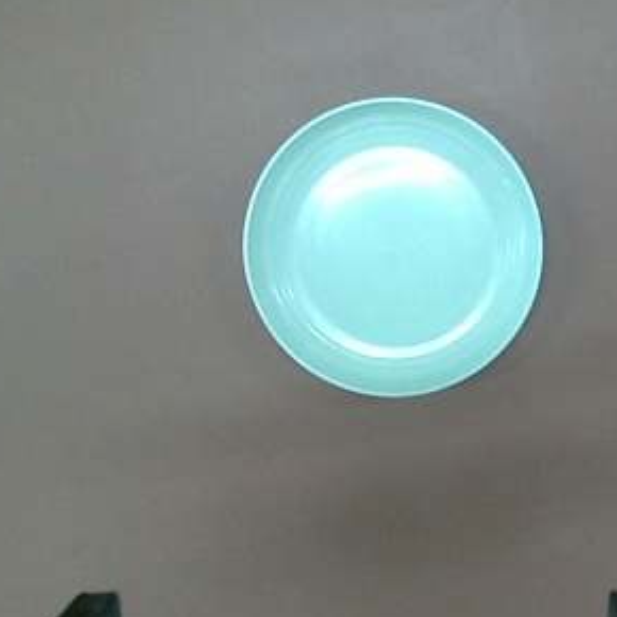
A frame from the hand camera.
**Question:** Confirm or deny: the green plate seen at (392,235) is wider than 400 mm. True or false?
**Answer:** false

